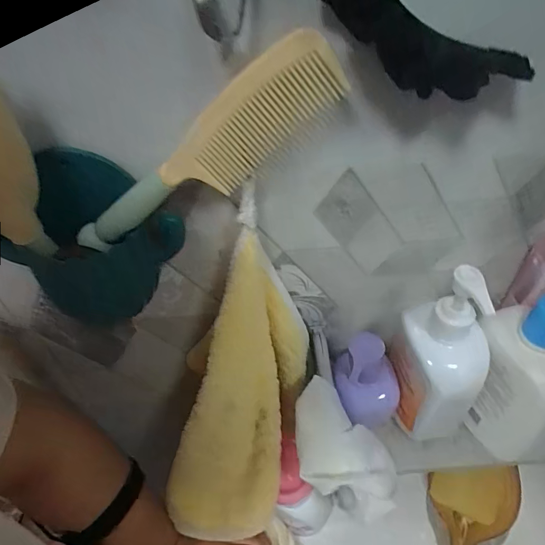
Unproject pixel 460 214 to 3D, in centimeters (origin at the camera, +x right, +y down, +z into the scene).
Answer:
(14.5, -4.5, 31.9)

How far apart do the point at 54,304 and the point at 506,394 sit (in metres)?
0.393

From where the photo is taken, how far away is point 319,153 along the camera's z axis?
266 mm

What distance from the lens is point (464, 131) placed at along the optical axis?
0.255m

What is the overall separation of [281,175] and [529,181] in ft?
0.591

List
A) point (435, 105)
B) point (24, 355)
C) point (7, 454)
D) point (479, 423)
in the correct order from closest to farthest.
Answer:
1. point (435, 105)
2. point (7, 454)
3. point (479, 423)
4. point (24, 355)

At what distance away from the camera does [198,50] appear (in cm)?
23.5

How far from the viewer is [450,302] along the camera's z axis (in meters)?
0.311

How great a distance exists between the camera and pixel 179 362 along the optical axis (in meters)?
0.436

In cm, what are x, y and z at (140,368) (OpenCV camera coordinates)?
(-14.1, 10.2, 43.9)

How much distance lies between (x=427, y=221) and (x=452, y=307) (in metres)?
0.070

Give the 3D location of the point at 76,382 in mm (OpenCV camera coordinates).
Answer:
(-213, 119, 447)

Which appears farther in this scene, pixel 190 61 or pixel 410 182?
pixel 410 182

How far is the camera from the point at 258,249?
299mm

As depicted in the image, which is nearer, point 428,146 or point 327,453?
point 428,146

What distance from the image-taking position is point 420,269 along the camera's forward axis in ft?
1.159

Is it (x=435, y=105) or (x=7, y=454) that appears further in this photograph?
(x=7, y=454)

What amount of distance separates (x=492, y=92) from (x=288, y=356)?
0.250 m

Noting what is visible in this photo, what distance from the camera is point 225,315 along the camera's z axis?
313 mm

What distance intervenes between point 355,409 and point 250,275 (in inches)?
6.58

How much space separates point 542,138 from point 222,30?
0.216 metres

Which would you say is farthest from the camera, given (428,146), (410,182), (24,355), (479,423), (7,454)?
(24,355)

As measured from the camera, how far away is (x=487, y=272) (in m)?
0.359
